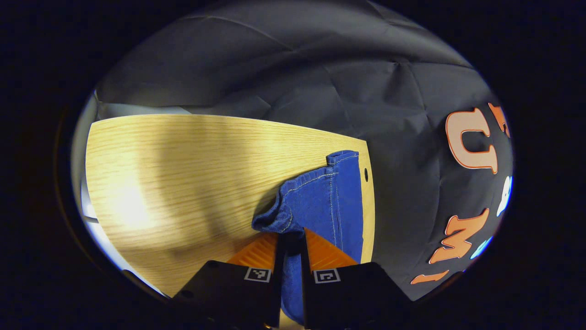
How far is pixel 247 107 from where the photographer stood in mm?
741

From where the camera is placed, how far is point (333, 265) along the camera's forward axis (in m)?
0.074

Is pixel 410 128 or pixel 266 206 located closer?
pixel 266 206

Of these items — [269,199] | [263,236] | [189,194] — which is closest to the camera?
[189,194]

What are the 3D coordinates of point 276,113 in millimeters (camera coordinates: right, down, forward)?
(-88, -334, 737)

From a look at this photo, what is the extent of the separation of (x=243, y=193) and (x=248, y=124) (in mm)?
80

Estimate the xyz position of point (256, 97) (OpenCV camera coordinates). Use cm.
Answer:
(-19.3, -42.8, 67.7)

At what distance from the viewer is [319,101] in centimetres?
63.1

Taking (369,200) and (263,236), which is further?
(369,200)

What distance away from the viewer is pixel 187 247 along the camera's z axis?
0.077m

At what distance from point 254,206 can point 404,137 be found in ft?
2.245

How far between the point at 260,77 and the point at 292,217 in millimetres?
641

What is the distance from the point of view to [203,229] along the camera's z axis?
0.305 feet

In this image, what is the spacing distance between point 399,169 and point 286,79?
27.56 inches

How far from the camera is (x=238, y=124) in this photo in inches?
5.29

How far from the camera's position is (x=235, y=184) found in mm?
124

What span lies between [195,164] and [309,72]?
643 millimetres

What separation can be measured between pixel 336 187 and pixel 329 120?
535mm

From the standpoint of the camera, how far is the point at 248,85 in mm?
565

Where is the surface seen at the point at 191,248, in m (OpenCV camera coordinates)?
(-0.081, 0.072, 0.079)

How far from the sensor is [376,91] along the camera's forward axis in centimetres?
50.3

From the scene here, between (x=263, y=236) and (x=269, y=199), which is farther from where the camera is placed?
(x=269, y=199)

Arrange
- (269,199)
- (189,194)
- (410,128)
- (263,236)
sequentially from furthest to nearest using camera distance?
1. (410,128)
2. (269,199)
3. (263,236)
4. (189,194)
